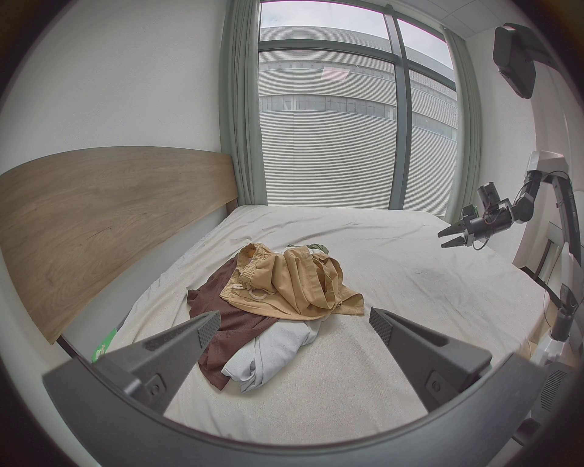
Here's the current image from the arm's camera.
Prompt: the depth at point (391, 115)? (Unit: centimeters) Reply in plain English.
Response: Measured from the camera, point (391, 115) is 117.9 cm away.

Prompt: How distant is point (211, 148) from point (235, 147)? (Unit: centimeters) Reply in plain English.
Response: The distance separating point (235, 147) and point (211, 148) is roughly 22.6 cm.

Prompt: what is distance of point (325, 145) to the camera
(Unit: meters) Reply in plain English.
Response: The depth of point (325, 145) is 1.327 m.

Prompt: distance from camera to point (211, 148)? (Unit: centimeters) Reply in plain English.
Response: The camera sees point (211, 148) at a depth of 104.1 cm.

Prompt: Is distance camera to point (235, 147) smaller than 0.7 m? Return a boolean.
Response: False

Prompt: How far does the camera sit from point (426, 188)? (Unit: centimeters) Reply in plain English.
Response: The camera sees point (426, 188) at a depth of 132.1 cm.

